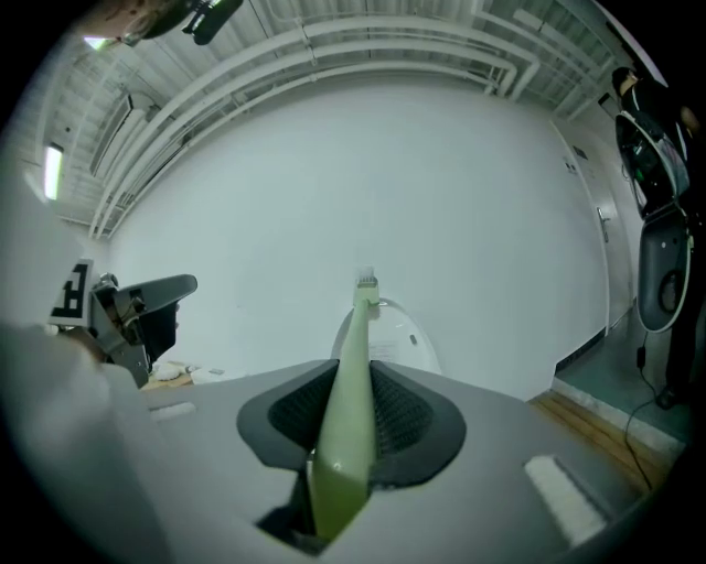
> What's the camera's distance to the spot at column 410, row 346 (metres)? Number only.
0.598
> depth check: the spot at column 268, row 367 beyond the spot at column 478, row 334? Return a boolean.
true
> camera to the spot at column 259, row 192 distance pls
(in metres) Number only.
0.795
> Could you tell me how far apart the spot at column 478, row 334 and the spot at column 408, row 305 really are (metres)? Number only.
0.356
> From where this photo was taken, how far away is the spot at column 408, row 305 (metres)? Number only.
0.667
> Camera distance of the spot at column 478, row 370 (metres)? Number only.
0.614
